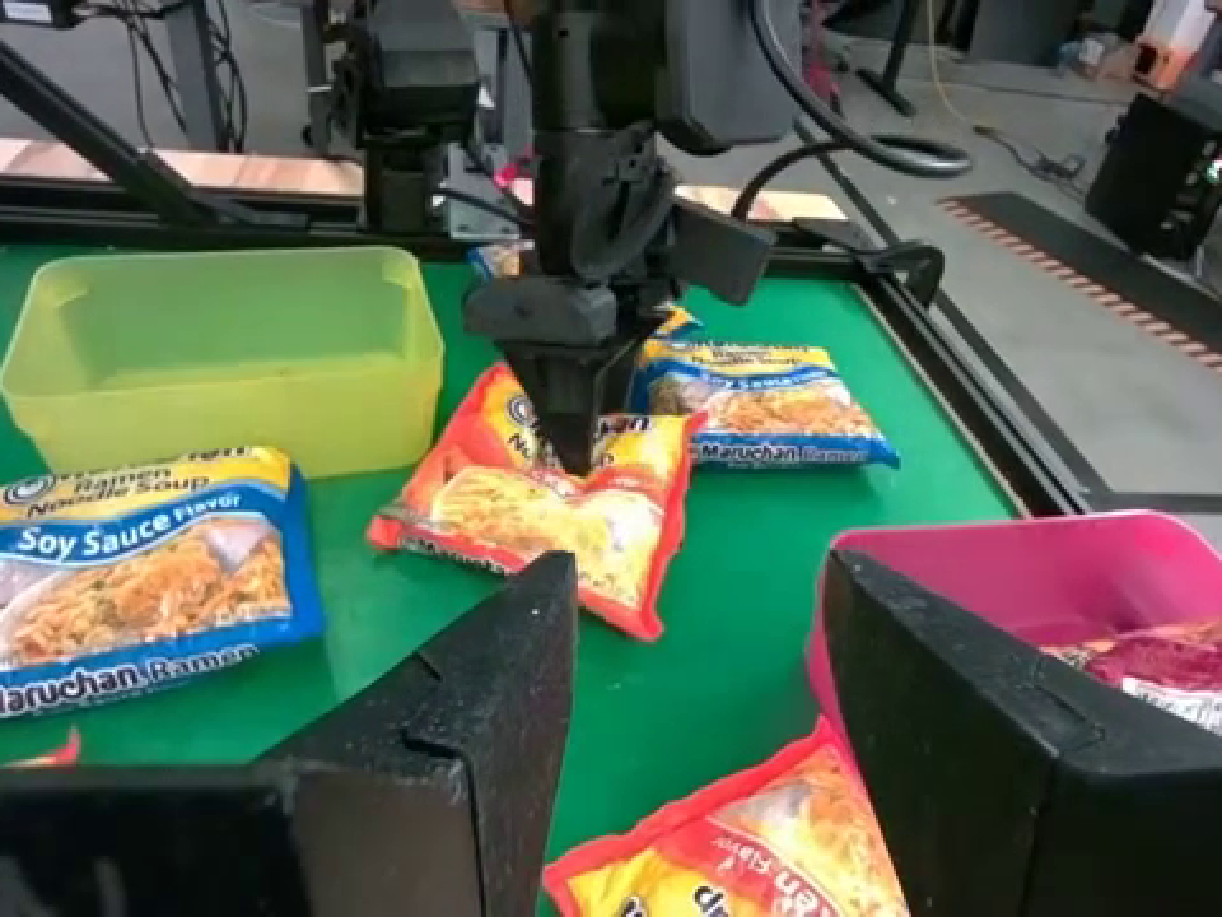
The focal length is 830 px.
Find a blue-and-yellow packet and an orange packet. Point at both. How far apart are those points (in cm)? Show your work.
Blue-and-yellow packet: pixel (785, 419), depth ≈ 45.9 cm
Orange packet: pixel (490, 508), depth ≈ 36.9 cm
Offset across the image ≈ 15.3 cm
Depth offset = 45.9 − 36.9 = 9.0 cm
Distance = √(offset across the image² + depth offset²) = √(15.3² + 9.0²) = 17.8 cm
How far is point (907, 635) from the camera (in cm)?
8.0
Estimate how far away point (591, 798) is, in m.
0.307
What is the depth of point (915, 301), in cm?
63.3
